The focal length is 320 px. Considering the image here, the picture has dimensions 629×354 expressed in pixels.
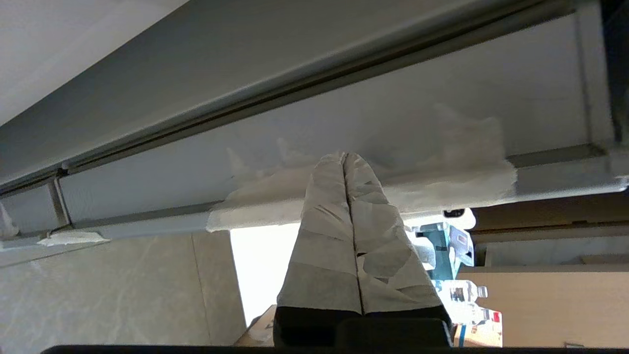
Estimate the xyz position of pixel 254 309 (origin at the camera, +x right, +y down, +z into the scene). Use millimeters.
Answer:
(-284, 622, 1532)

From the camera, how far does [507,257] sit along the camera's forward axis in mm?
1874

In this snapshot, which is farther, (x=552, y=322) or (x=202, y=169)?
(x=552, y=322)

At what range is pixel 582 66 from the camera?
0.371ft

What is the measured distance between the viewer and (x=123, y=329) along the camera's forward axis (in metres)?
1.051

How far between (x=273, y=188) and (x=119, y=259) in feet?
3.663

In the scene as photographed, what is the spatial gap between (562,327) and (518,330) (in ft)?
0.619

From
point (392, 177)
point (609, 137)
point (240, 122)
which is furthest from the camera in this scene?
point (240, 122)

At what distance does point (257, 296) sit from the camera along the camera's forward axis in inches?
61.64

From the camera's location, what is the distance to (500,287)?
5.422ft

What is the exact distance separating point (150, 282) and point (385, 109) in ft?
4.071

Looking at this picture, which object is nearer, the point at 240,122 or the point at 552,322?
the point at 240,122

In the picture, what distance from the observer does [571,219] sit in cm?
179.0

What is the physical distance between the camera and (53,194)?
1.045 feet

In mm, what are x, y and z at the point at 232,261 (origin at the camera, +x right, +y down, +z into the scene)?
(-373, 376, 1475)

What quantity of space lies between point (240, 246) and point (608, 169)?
5.024 feet

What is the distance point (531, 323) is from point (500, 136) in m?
1.932

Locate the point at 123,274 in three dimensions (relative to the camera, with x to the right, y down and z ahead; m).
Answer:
(-0.643, 0.319, 1.077)

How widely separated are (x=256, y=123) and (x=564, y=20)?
5.65 inches

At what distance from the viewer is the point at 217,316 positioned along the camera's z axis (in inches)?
53.42

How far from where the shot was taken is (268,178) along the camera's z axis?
191 mm

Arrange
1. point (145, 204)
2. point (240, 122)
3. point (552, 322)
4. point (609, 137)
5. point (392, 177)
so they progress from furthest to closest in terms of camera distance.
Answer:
point (552, 322), point (145, 204), point (240, 122), point (392, 177), point (609, 137)

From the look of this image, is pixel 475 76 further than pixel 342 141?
No
